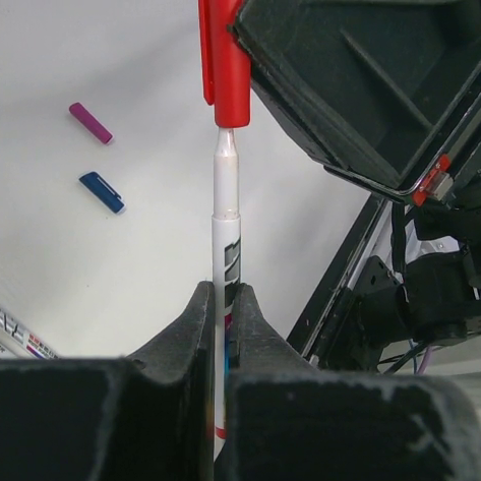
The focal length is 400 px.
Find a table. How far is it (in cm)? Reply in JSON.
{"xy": [23, 234], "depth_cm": 29.5}
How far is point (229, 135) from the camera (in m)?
0.125
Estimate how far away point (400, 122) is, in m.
0.143
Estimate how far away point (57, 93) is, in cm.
35.4
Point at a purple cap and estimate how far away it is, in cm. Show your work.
Position in the image: (91, 123)
Edge pixels: (72, 105), (109, 142)
Apparent span = √((109 - 72)² + (142 - 105)²) = 52 px
Physical span ≈ 4.4 cm
Distance from the camera = focal length × physical span / apparent span = 400 × 4.4 / 52 = 33.8 cm
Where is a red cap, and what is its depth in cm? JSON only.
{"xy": [225, 61], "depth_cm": 11.3}
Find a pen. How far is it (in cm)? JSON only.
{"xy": [227, 239], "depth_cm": 13.4}
